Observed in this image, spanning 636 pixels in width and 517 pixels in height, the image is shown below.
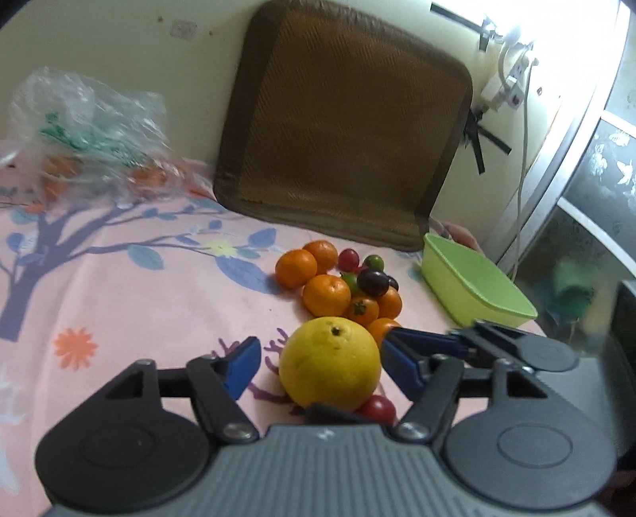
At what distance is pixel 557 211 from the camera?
53.8 cm

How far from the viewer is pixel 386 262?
395mm

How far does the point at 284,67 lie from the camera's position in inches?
12.55

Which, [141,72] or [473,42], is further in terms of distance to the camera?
[473,42]

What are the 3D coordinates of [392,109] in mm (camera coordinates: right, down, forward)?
(102, -247, 389)

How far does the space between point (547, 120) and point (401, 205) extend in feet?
1.53

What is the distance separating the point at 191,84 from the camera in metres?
0.30

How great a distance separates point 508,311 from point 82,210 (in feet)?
1.60

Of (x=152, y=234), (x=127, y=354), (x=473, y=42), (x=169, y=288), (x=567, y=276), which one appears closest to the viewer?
(x=127, y=354)

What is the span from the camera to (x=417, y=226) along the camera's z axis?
0.52 metres

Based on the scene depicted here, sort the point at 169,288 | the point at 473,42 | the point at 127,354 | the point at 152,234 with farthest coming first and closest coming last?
the point at 473,42 > the point at 152,234 > the point at 169,288 > the point at 127,354

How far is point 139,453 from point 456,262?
0.49m

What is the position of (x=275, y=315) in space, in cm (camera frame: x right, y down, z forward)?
(-3.9, 3.4, 23.1)

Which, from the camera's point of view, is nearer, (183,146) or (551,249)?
(183,146)

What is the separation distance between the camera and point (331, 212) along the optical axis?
0.44 meters

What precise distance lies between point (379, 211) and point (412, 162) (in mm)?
103

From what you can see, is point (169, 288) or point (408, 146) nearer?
point (169, 288)

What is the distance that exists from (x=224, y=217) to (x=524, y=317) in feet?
1.33

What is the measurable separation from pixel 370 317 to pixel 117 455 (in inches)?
8.69

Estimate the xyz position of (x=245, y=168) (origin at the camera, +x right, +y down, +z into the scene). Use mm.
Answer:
(-114, -150, 396)

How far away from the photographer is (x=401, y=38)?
32.1 centimetres

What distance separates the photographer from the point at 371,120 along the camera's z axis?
39.5 cm

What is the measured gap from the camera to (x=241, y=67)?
0.31 metres
